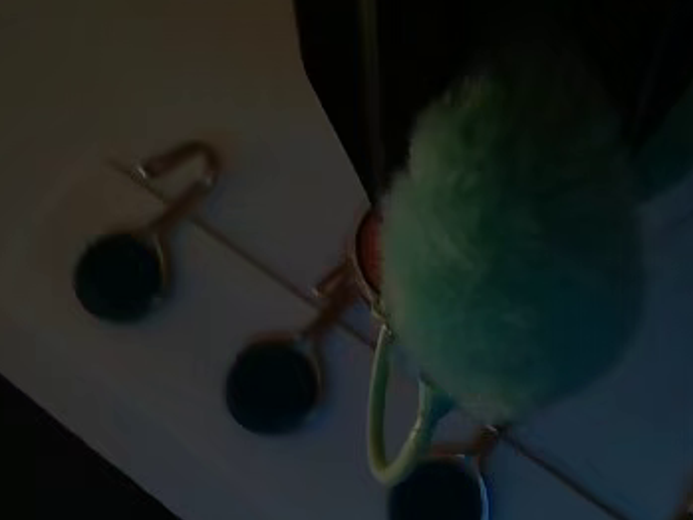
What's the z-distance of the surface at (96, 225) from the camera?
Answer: about 22.8 cm
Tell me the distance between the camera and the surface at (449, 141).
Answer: about 6.9 cm
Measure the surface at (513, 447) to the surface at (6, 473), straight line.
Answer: about 14.4 cm
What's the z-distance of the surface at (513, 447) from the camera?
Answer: about 18.9 cm
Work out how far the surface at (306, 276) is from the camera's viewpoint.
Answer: about 21.0 cm
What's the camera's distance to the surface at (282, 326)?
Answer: about 20.9 cm
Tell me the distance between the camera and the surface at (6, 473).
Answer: about 22.8 cm
